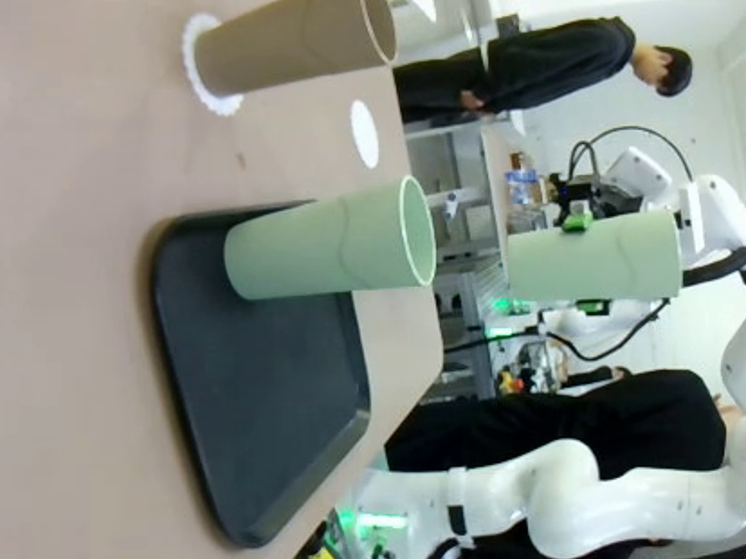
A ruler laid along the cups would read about 17 cm.
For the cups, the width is 7 cm.
